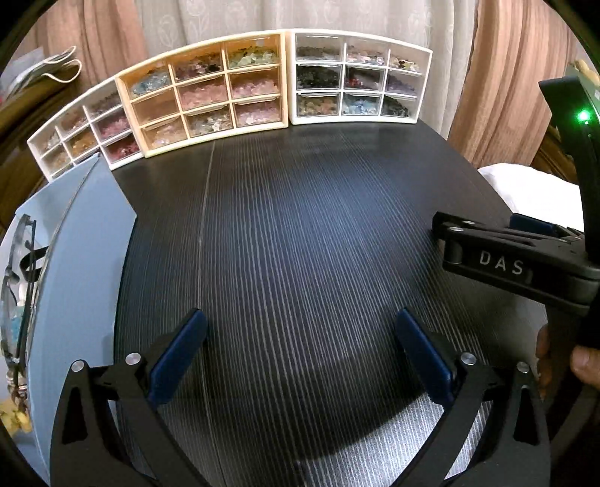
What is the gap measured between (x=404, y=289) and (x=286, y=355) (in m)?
0.077

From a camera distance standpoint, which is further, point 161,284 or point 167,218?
point 167,218

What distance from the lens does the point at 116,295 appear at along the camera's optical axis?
0.116 m

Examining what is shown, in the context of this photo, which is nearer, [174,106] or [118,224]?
[118,224]

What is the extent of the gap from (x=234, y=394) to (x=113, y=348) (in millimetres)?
86

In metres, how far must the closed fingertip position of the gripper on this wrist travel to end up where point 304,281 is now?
0.015

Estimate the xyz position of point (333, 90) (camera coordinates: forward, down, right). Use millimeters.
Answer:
(219, -179, 39)

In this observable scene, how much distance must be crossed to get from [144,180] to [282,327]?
20.4 cm

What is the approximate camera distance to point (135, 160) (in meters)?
0.222

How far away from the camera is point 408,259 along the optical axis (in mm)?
138

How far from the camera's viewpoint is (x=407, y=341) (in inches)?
3.72

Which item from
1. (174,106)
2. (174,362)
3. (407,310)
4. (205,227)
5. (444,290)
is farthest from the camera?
(174,106)

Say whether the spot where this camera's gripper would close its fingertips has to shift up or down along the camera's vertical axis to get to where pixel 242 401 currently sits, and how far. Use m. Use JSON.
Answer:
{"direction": "down", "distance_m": 0.041}

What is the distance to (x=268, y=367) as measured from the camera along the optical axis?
0.339 feet

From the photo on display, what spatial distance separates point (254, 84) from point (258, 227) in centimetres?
16.3

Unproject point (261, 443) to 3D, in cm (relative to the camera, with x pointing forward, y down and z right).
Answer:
(7.9, 9.4, -1.8)

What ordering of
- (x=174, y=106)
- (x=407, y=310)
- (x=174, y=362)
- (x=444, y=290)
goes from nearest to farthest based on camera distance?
(x=174, y=362) < (x=407, y=310) < (x=444, y=290) < (x=174, y=106)

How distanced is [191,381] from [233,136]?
238 millimetres

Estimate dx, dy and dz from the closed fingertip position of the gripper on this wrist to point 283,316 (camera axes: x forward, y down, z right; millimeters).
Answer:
(-11, 3, -8)

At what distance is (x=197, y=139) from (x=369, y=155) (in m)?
0.189

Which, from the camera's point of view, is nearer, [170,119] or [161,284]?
[161,284]

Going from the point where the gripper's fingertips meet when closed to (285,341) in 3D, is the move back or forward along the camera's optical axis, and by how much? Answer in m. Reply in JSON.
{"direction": "back", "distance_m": 0.019}

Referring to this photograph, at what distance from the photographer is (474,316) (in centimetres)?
11.2

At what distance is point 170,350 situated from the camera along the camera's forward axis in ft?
0.239

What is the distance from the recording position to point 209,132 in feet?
0.748

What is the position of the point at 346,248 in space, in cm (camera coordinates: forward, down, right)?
(14.4, 0.1, 3.0)

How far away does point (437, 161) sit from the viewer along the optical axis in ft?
0.684
